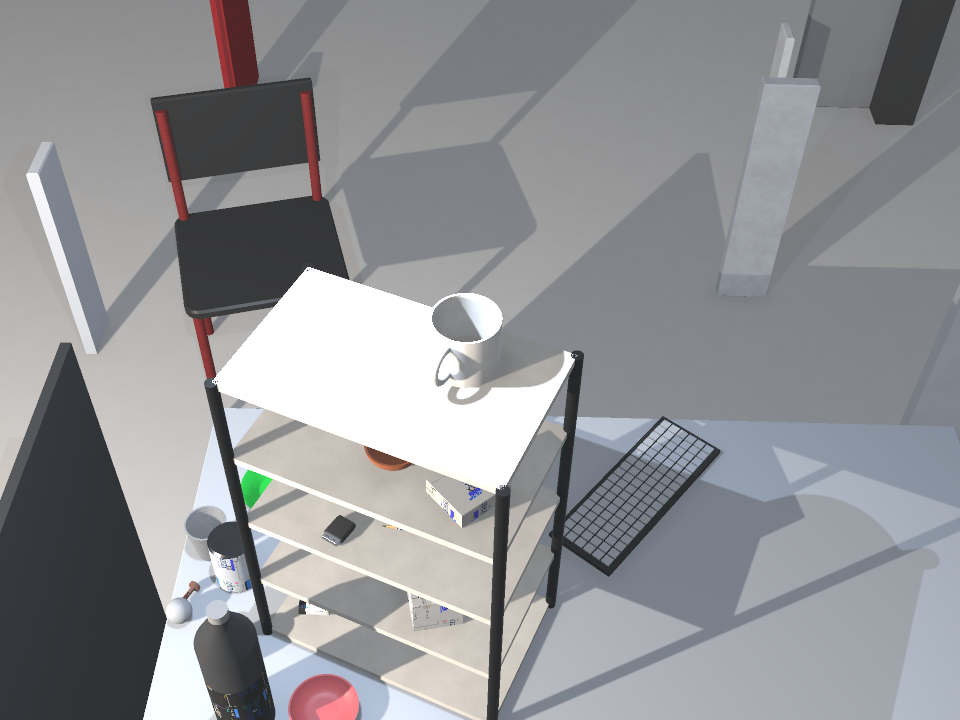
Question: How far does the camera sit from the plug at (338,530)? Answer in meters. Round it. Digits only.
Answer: 1.7

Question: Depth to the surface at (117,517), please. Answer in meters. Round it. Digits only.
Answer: 2.4

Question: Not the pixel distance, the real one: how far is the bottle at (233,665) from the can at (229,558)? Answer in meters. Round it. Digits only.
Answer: 0.3

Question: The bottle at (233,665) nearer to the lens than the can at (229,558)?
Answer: yep

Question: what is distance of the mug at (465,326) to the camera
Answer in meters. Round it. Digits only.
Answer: 1.5

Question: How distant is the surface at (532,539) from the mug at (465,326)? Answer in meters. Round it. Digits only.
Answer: 0.4

